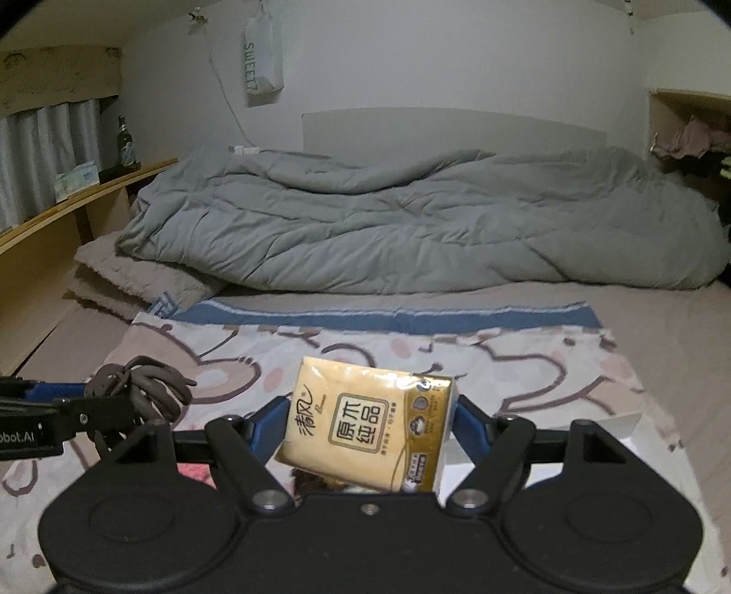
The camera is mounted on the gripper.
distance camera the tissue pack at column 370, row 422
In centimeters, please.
Approx. 11.6 centimeters.
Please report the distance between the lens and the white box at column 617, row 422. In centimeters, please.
Approx. 33.8 centimeters.
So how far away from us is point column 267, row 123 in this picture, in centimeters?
Approx. 108.7 centimeters.
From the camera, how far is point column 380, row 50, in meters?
Approx. 0.924 meters.
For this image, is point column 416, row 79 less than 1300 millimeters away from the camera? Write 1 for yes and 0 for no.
1
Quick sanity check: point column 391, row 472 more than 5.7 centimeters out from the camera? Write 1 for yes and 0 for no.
1
